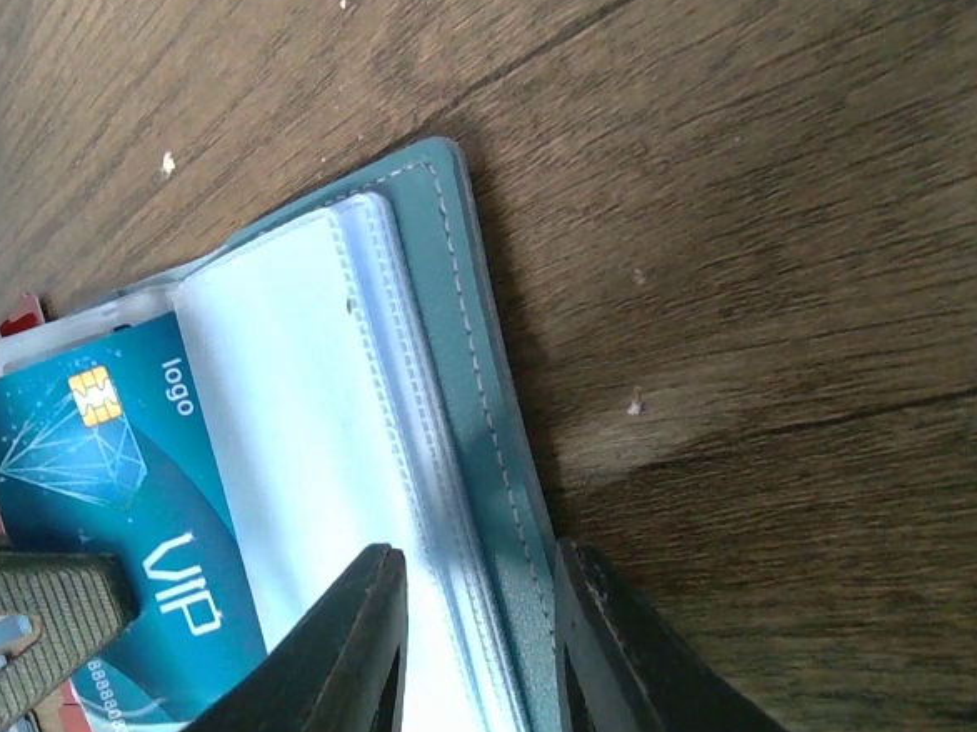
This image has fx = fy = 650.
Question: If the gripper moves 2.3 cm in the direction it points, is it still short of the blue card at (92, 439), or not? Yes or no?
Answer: yes

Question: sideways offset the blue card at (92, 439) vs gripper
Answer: 80 mm to the left

